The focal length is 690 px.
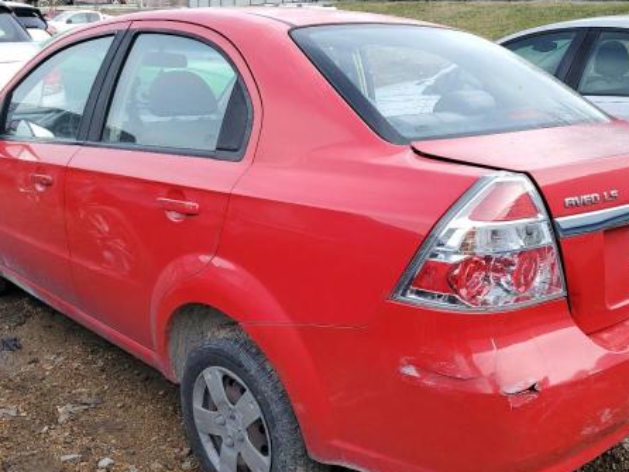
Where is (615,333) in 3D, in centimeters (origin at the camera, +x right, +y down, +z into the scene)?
(83, 27, 186)

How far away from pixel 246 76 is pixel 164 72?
1.90ft

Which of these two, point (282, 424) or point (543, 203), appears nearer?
point (543, 203)

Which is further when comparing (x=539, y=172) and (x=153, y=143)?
(x=153, y=143)

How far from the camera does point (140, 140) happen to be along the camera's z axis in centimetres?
265

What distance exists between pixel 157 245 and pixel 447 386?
48.6 inches

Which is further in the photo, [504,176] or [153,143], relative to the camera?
[153,143]

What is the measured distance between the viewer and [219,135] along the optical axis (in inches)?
91.1

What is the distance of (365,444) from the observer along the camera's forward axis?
1.85 meters

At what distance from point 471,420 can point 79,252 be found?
192 cm

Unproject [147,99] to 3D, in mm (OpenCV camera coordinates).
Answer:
(-643, -526, 2731)

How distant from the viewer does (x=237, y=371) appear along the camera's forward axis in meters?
2.15

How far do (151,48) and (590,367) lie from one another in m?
2.00

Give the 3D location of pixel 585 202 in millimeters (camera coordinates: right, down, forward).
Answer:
(690, -86, 1738)

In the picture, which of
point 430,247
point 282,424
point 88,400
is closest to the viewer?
point 430,247

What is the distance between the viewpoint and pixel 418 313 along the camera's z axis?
1.65 metres

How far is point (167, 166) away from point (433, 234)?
44.3 inches

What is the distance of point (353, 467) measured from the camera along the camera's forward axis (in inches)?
75.5

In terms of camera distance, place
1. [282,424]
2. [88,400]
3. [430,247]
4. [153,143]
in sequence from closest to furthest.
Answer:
[430,247] → [282,424] → [153,143] → [88,400]

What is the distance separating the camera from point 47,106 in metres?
3.35

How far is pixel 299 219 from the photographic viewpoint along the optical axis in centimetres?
191

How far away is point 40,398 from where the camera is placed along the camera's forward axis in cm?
315

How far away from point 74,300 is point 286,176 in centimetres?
160
